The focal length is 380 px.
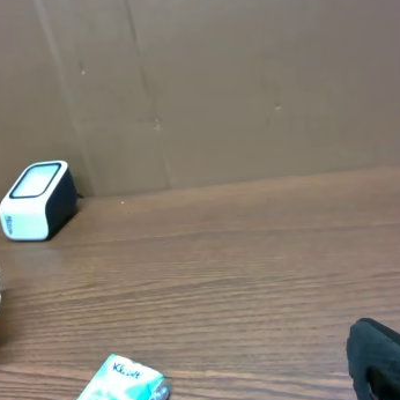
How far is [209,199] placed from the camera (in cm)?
60.0

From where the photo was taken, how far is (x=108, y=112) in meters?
0.618

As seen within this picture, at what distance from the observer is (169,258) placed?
1.534ft

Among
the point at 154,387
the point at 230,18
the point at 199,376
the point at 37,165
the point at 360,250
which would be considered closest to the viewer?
the point at 154,387

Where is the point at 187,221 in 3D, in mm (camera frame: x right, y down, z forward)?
(-19, 31, 544)

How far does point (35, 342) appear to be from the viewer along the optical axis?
1.206ft

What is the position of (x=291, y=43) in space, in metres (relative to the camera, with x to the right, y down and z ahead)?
(0.127, -0.219, 0.533)

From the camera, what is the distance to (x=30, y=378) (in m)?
0.327

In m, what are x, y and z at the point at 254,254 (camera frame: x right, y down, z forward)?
(0.063, 0.064, 0.444)

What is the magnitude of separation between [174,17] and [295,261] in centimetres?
38.0

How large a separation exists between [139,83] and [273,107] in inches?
8.34

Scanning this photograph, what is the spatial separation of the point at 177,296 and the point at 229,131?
303 millimetres

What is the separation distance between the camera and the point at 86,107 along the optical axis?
2.030ft

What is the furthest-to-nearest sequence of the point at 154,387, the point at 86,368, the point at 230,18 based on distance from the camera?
the point at 230,18 → the point at 86,368 → the point at 154,387

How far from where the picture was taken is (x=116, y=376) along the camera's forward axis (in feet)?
0.928

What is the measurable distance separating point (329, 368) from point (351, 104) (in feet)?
1.295

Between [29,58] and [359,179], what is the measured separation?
0.554 metres

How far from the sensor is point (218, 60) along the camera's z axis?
1.830 feet

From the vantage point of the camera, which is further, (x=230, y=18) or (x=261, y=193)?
(x=261, y=193)

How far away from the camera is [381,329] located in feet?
0.286

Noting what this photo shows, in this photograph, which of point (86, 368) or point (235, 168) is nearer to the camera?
point (86, 368)

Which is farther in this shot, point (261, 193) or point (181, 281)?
point (261, 193)

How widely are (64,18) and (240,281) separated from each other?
1.543ft
